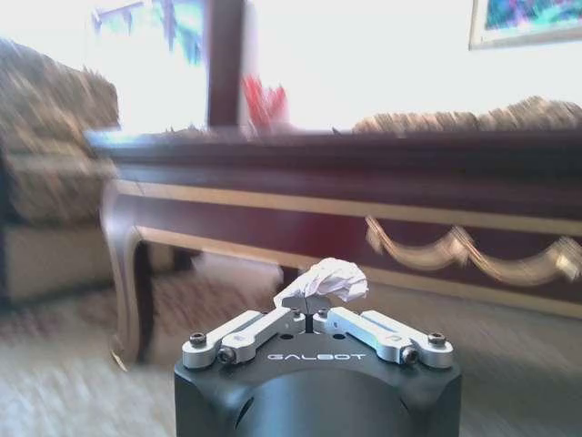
What distance is pixel 376,271 from the camera at in m? Leave out the unit.
=> 0.483
From where this photo was taken, how far away is pixel 207,220 in m? Leave out the unit.
=> 0.629
What depth would a depth sensor at the camera report for pixel 368,80 in m? Leave out the unit.
=> 2.224
